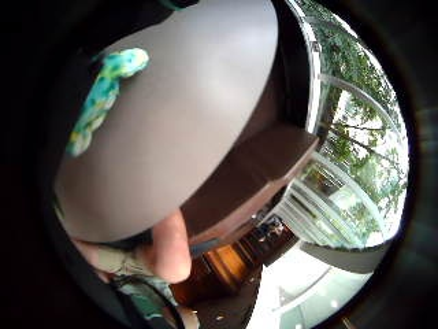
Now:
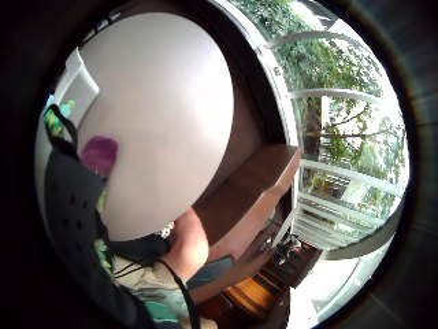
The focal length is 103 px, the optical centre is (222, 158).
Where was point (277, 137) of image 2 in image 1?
[296, 118]
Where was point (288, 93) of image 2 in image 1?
[320, 74]
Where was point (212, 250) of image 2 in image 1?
[198, 237]
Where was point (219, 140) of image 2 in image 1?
[236, 107]
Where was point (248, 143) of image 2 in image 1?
[262, 115]
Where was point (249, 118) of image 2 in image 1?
[271, 86]
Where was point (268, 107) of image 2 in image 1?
[296, 80]
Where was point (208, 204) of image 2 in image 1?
hidden
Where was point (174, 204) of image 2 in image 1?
[141, 217]
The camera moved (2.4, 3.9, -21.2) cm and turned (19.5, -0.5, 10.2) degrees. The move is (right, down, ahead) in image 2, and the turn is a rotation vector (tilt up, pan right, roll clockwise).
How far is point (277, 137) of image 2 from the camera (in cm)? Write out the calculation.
In image 1: (296, 118)
Lens distortion: too large to triangulate
Depth ≈ 132.6 cm
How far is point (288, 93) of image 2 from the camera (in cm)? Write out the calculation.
In image 1: (320, 74)
Lens distortion: too large to triangulate
Depth ≈ 103.8 cm
